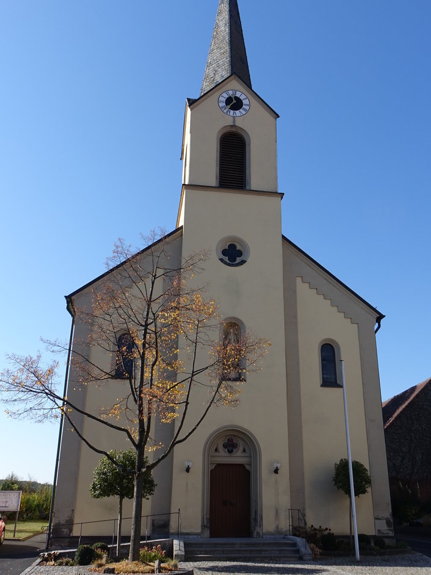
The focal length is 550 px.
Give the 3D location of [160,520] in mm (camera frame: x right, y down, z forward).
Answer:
(-1775, 7581, 18170)

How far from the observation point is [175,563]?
12.2 m

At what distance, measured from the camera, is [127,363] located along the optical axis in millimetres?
20080

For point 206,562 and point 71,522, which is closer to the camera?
point 206,562

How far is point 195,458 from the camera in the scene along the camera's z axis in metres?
18.6

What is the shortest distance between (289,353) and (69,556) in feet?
33.0

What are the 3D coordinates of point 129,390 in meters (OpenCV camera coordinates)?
(-2.99, 3.55, 19.26)

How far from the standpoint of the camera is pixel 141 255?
19301 mm

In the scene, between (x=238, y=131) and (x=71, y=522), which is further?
(x=238, y=131)

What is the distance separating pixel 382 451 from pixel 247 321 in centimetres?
681

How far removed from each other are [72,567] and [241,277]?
1130cm

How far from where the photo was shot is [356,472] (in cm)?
1871

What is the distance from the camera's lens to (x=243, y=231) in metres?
22.1

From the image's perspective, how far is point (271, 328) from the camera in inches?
812

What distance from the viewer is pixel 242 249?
2207 cm

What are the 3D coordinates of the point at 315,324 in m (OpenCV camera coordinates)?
(3.94, 1.44, 21.66)

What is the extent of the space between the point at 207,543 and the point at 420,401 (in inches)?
816

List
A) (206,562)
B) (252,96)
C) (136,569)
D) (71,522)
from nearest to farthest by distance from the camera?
(136,569) < (206,562) < (71,522) < (252,96)

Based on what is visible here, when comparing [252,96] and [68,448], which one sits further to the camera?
[252,96]

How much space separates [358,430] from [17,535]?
1529 cm

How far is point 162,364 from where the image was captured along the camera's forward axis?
13974mm

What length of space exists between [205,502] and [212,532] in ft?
3.80

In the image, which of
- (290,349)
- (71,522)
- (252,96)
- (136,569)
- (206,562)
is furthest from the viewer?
(252,96)
